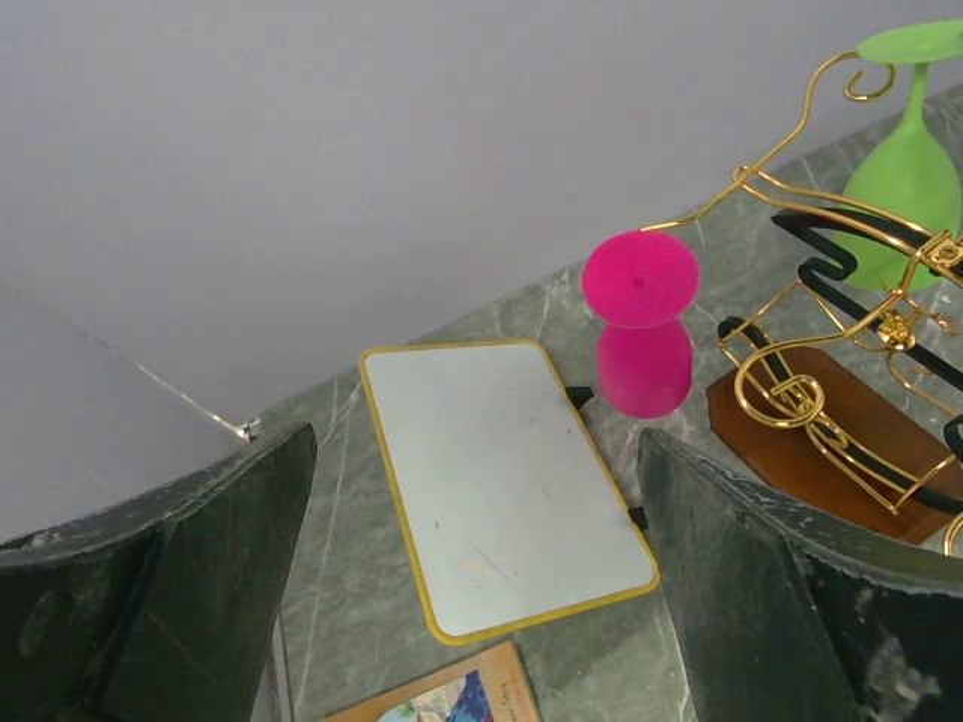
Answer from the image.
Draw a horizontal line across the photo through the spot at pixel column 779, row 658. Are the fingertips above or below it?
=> In the photo, the fingertips are above the spot at pixel column 779, row 658.
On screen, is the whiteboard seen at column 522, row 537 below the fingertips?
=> Yes.
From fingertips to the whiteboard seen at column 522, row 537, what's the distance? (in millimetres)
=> Distance is 376mm.
